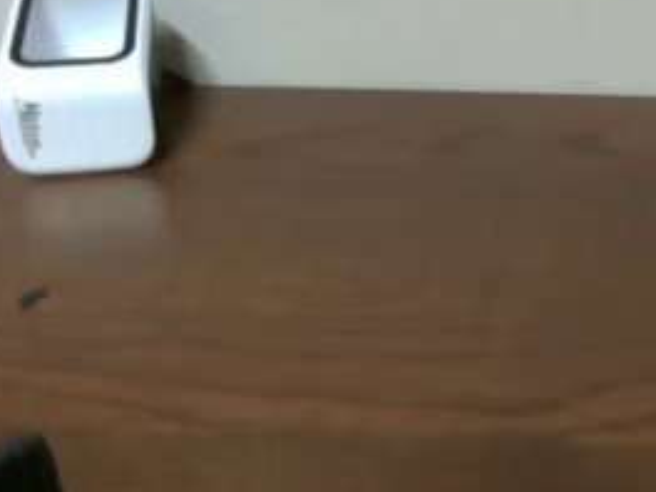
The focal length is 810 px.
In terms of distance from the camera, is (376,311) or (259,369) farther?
(376,311)

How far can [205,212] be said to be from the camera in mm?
476

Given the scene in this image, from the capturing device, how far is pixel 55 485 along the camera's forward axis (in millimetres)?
105

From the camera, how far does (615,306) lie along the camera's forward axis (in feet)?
1.235

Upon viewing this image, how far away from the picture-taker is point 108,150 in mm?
515

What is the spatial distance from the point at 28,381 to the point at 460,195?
0.247 meters

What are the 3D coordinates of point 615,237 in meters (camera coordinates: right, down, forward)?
(0.157, -0.005, 0.425)

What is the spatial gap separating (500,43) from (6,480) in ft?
1.779

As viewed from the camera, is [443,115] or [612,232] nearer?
[612,232]

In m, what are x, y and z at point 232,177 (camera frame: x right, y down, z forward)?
(-0.056, -0.043, 0.509)

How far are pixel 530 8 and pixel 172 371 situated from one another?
0.367 m

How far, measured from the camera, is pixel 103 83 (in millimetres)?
497

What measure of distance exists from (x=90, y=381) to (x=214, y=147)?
0.218 metres

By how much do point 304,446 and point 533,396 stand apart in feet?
0.314

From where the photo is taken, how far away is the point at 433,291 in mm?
397

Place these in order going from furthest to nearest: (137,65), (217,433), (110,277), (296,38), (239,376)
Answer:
(296,38) > (137,65) > (110,277) > (239,376) > (217,433)

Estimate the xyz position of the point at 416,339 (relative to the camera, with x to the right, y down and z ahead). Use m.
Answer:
(0.041, 0.042, 0.370)

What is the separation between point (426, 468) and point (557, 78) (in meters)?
0.377

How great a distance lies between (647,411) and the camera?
0.320m

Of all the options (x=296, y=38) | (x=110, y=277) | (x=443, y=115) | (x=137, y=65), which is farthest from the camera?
(x=296, y=38)

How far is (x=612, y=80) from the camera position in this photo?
58.2cm

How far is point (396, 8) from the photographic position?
0.579 metres

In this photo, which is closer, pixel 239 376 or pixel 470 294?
pixel 239 376
